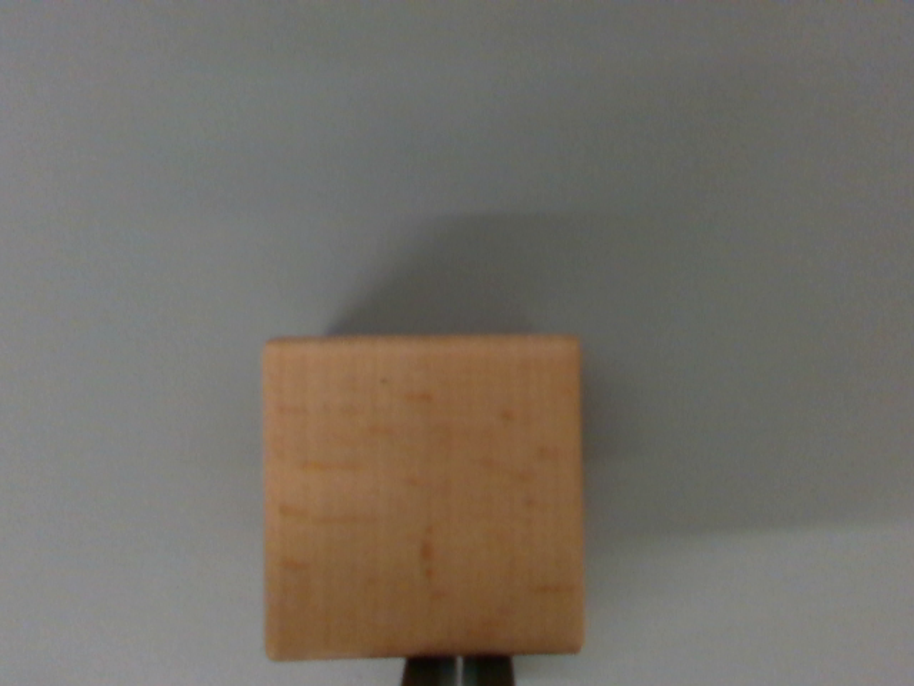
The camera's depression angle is 89°.
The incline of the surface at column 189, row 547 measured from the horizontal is 0°.
